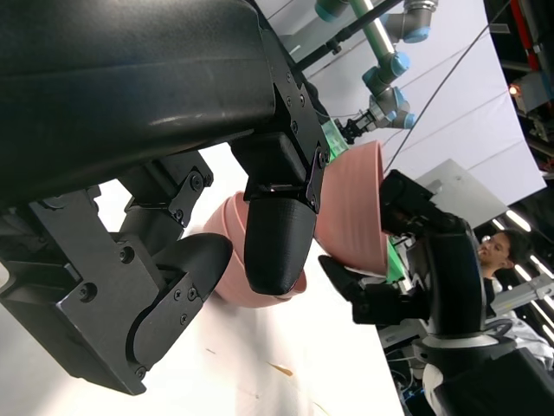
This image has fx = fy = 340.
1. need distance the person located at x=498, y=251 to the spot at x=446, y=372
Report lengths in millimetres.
1714 mm or so.
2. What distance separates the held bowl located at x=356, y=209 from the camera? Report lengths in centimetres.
The depth is 26.4 cm.
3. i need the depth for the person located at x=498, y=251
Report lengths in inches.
Somewhere near 66.0 in.
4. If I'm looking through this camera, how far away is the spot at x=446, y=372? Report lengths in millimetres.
It's about 251 mm away.
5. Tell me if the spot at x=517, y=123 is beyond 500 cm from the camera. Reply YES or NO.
NO
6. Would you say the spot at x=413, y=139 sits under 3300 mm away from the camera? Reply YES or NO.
YES
